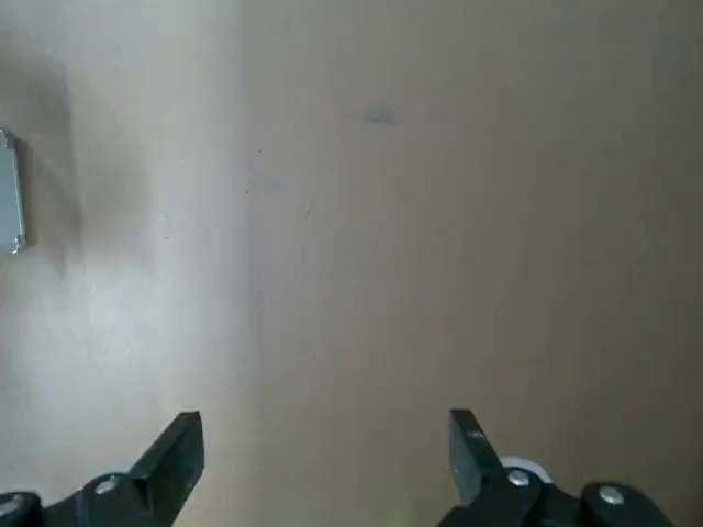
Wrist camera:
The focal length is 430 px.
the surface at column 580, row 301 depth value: 578 millimetres
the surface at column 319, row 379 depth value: 608 millimetres
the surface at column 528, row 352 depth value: 593 millimetres
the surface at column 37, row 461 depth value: 648 millimetres
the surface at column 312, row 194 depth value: 564 millimetres
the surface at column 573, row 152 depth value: 545 millimetres
